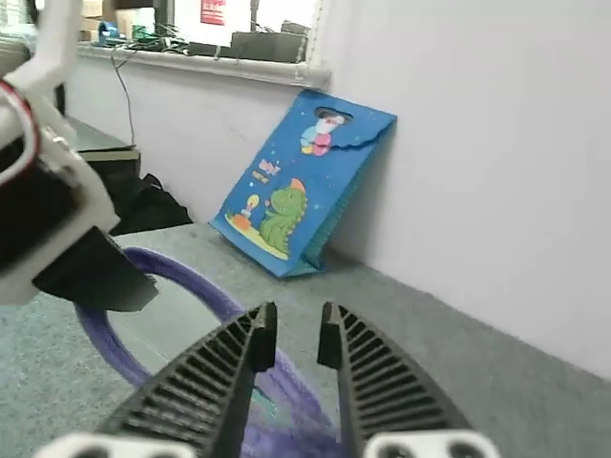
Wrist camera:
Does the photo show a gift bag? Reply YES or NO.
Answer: YES.
